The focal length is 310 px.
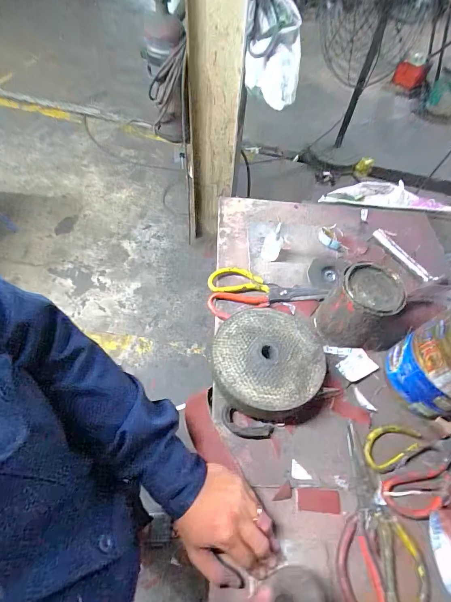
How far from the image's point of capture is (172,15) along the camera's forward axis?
42.12 inches

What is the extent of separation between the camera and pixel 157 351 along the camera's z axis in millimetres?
1499

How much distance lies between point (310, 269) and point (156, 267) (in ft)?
4.21

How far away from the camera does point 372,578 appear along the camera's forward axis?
37.6 cm

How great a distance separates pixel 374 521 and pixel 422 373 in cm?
20.5

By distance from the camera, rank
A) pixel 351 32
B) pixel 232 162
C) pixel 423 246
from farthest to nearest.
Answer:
pixel 351 32 → pixel 232 162 → pixel 423 246

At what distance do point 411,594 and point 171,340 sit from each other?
1.26 m

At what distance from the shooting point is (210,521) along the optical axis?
1.134 ft

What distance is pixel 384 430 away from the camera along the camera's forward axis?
1.516 ft

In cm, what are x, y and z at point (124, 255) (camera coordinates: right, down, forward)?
(-58.0, -26.3, 178.6)

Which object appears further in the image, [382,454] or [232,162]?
[232,162]

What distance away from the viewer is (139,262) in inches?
69.48

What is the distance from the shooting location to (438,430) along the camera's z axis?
0.46 m

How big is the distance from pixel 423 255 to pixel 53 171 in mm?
2328

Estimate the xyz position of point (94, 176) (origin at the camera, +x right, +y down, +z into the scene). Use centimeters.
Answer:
(-90.5, -85.4, 213.4)

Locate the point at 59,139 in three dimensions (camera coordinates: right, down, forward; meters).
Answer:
(-1.279, -1.245, 2.385)

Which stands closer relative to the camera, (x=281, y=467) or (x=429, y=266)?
(x=281, y=467)

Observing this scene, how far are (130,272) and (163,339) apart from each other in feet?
1.53

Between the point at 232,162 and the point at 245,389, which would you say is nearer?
the point at 245,389

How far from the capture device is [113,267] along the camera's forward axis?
1735 millimetres

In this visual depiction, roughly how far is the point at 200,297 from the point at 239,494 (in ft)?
4.22

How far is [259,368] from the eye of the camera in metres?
0.45

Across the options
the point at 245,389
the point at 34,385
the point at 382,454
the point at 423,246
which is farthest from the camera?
the point at 423,246
